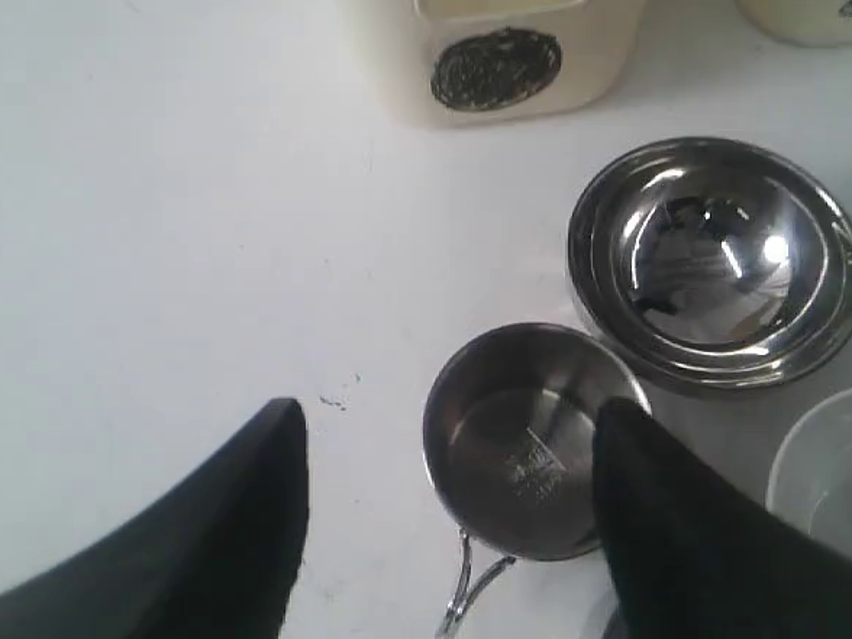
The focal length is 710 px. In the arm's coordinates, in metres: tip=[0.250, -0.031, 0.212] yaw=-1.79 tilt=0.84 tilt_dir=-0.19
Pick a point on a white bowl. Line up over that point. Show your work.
White bowl: pixel (849, 473)
Going straight down, the gripper lands at: (462, 560)
Gap right in the picture: about 0.166 m
Gap up in the picture: about 0.034 m
Picture right, in the arm's axes = (cos(yaw), sin(yaw)) = (cos(-1.79), sin(-1.79)) = (-0.217, -0.976)
Picture up, in the arm's axes = (-sin(yaw), cos(yaw)) = (0.976, -0.217)
Move = gap right * picture right + gap up * picture up = 0.166 * (-0.217, -0.976) + 0.034 * (0.976, -0.217) = (-0.003, -0.169) m
Goal = tip + move = (0.250, -0.031) + (-0.003, -0.169) = (0.247, -0.200) m
Distance to move = sqrt((-0.003)^2 + (-0.169)^2) = 0.169 m
Lined up before the move (within 0.02 m)? 0.169 >= 0.02, so no
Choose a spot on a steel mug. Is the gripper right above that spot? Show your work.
Steel mug: pixel (523, 444)
Going straight down, the gripper lands at: (462, 560)
Gap right in the picture: about 0.028 m
Gap up in the picture: about 0.047 m
Picture right, in the arm's axes = (cos(yaw), sin(yaw)) = (cos(-1.79), sin(-1.79)) = (-0.217, -0.976)
Picture up, in the arm's axes = (-sin(yaw), cos(yaw)) = (0.976, -0.217)
Move = gap right * picture right + gap up * picture up = 0.028 * (-0.217, -0.976) + 0.047 * (0.976, -0.217) = (0.040, -0.038) m
Goal = tip + move = (0.250, -0.031) + (0.040, -0.038) = (0.290, -0.069) m
Distance to move = sqrt(0.040^2 + (-0.038)^2) = 0.055 m
Lined up (within 0.02 m)? 0.055 >= 0.02, so no
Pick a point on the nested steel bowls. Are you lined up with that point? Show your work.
Nested steel bowls: pixel (717, 261)
Going straight down, the gripper lands at: (462, 560)
Gap right in the picture: about 0.117 m
Gap up in the picture: about 0.120 m
Picture right, in the arm's axes = (cos(yaw), sin(yaw)) = (cos(-1.79), sin(-1.79)) = (-0.217, -0.976)
Picture up, in the arm's axes = (-sin(yaw), cos(yaw)) = (0.976, -0.217)
Move = gap right * picture right + gap up * picture up = 0.117 * (-0.217, -0.976) + 0.120 * (0.976, -0.217) = (0.092, -0.140) m
Goal = tip + move = (0.250, -0.031) + (0.092, -0.140) = (0.342, -0.171) m
Distance to move = sqrt(0.092^2 + (-0.140)^2) = 0.168 m
Lined up (within 0.02 m)? 0.168 >= 0.02, so no
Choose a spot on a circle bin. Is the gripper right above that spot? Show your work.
Circle bin: pixel (494, 31)
Going straight down, the gripper lands at: (462, 560)
Gap right in the picture: about 0.019 m
Gap up in the picture: about 0.226 m
Picture right, in the arm's axes = (cos(yaw), sin(yaw)) = (cos(-1.79), sin(-1.79)) = (-0.217, -0.976)
Picture up, in the arm's axes = (-sin(yaw), cos(yaw)) = (0.976, -0.217)
Move = gap right * picture right + gap up * picture up = 0.019 * (-0.217, -0.976) + 0.226 * (0.976, -0.217) = (0.216, -0.068) m
Goal = tip + move = (0.250, -0.031) + (0.216, -0.068) = (0.466, -0.099) m
Distance to move = sqrt(0.216^2 + (-0.068)^2) = 0.226 m
Lined up (within 0.02 m)? 0.226 >= 0.02, so no
